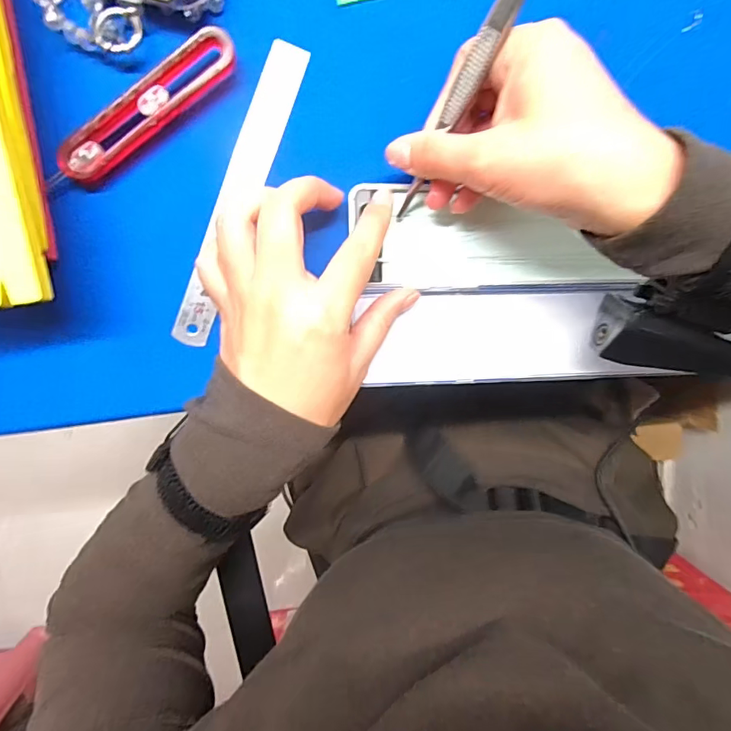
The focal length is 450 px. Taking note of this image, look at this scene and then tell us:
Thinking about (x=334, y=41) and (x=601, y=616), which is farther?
(x=334, y=41)

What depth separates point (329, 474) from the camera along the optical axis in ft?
1.557

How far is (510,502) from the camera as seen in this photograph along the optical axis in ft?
1.277

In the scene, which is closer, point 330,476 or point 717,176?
point 717,176

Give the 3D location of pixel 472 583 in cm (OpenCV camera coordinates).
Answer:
(5.8, 11.8, 25.2)

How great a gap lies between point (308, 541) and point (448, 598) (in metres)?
0.268

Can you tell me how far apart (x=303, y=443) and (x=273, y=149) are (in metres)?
0.161

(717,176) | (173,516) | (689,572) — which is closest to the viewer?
(717,176)

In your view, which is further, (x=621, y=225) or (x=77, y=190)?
(x=77, y=190)

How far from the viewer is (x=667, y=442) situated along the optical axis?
0.969 m

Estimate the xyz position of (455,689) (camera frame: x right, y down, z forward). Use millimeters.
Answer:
(35, 125, 180)

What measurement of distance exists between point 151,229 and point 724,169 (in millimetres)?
283

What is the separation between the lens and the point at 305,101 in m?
0.246

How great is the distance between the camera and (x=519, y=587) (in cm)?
24.4

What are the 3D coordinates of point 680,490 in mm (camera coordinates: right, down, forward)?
(670, 265, 980)

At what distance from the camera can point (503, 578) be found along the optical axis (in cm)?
25.1

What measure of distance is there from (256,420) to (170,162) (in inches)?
6.34

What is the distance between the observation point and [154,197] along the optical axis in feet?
0.868

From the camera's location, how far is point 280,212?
204 mm

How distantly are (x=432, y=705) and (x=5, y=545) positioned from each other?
4.126ft

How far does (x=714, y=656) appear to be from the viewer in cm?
20.0

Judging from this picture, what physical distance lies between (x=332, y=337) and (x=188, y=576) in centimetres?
18.2

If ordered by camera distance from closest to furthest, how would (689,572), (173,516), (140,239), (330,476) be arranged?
1. (173,516)
2. (140,239)
3. (330,476)
4. (689,572)
